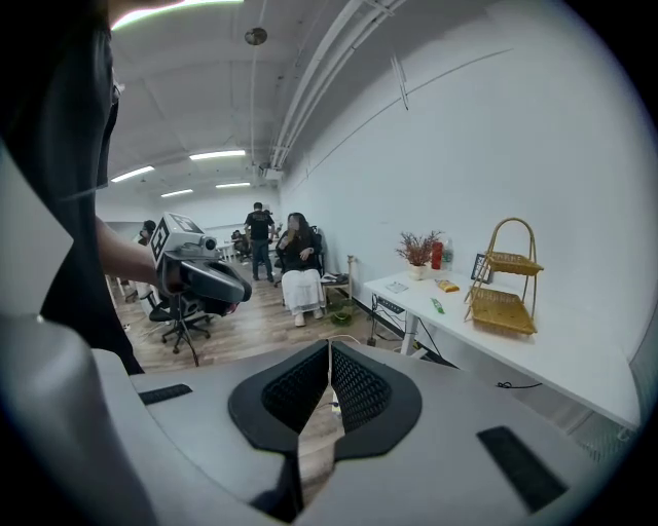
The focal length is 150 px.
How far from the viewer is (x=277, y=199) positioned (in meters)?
4.970

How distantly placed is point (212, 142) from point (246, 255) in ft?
10.722

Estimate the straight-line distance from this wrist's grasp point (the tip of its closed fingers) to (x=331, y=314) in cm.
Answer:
178.8

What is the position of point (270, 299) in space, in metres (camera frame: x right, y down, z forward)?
(-0.900, 0.553, 2.255)

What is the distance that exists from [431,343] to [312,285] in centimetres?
128.2

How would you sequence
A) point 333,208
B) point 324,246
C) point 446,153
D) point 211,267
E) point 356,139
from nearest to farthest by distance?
point 211,267 < point 446,153 < point 356,139 < point 333,208 < point 324,246

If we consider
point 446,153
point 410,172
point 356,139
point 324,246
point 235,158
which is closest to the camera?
point 446,153

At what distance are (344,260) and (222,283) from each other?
200.6 centimetres

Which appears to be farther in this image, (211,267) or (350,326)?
(350,326)

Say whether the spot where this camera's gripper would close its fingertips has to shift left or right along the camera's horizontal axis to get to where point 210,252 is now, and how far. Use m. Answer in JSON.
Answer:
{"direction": "left", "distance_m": 0.188}

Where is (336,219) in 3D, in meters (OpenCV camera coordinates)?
(0.101, -0.637, 2.183)

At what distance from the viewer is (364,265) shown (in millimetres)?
1761

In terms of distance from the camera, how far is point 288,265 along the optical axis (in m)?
1.824

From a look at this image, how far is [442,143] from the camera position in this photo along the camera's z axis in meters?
0.724

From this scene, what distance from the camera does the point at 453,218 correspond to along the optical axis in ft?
2.633

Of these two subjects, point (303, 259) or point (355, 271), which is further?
point (355, 271)

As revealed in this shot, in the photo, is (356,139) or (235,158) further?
(235,158)

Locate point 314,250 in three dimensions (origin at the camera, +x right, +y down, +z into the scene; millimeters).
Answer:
(-187, -159, 1840)

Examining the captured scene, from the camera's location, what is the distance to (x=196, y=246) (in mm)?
198

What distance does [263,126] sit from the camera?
2501mm

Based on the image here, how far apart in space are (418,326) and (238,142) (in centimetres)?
450.8

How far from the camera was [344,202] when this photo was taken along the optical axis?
6.282ft

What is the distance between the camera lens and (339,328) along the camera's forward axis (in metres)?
1.560

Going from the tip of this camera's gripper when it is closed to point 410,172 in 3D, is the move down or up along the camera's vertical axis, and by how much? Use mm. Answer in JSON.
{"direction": "up", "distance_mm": 757}

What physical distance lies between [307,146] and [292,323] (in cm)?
316.9

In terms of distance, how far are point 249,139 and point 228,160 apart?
1202 mm

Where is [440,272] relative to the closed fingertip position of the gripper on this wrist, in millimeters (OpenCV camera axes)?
(704, 6, 748)
